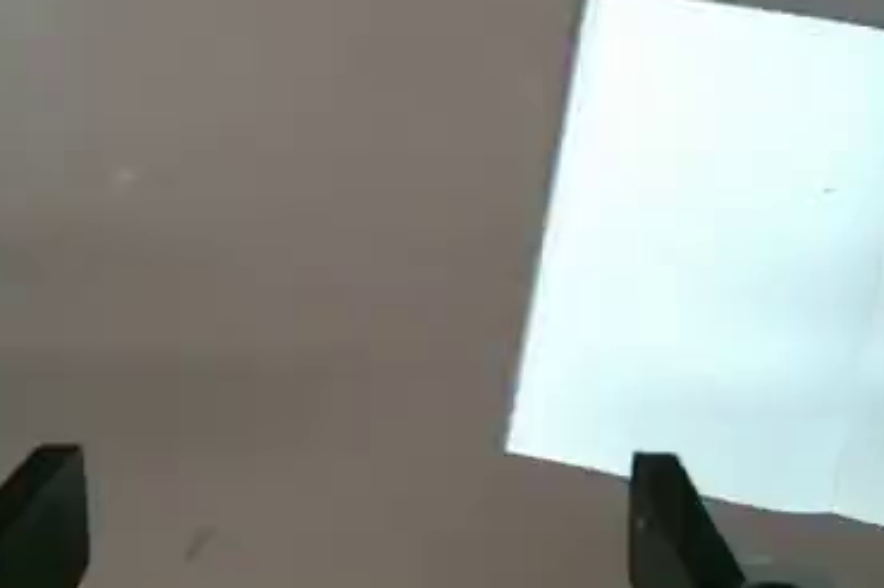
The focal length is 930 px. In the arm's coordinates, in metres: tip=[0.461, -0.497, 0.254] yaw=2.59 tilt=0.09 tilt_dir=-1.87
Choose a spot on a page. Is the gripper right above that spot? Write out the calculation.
Page: at (703, 304)
Going straight down, the gripper lands at: (417, 251)
Offset right in the image: about 0.125 m
Offset up in the image: about -0.022 m
Image right, in the arm's axes = (cos(yaw), sin(yaw)) = (cos(2.59), sin(2.59)) = (-0.852, 0.524)
Image up, in the arm's axes = (-sin(yaw), cos(yaw)) = (-0.524, -0.852)
Move = offset right * image right + offset up * image up = 0.125 * (-0.852, 0.524) + (-0.022) * (-0.524, -0.852) = (-0.095, 0.084) m
Goal = tip + move = (0.461, -0.497) + (-0.095, 0.084) = (0.366, -0.413) m
Length of the move = sqrt((-0.095)^2 + 0.084^2) = 0.127 m
Lined up (within 0.02 m)? 0.127 >= 0.02, so no
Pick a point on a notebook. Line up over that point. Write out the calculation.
Notebook: at (856, 271)
Going straight down, the gripper lands at: (417, 251)
Offset right in the image: about 0.190 m
Offset up in the image: about -0.007 m
Image right, in the arm's axes = (cos(yaw), sin(yaw)) = (cos(2.59), sin(2.59)) = (-0.852, 0.524)
Image up, in the arm's axes = (-sin(yaw), cos(yaw)) = (-0.524, -0.852)
Move = offset right * image right + offset up * image up = 0.190 * (-0.852, 0.524) + (-0.007) * (-0.524, -0.852) = (-0.158, 0.106) m
Goal = tip + move = (0.461, -0.497) + (-0.158, 0.106) = (0.303, -0.391) m
Length of the move = sqrt((-0.158)^2 + 0.106^2) = 0.190 m
Lined up before the move (within 0.02 m)? 0.190 >= 0.02, so no
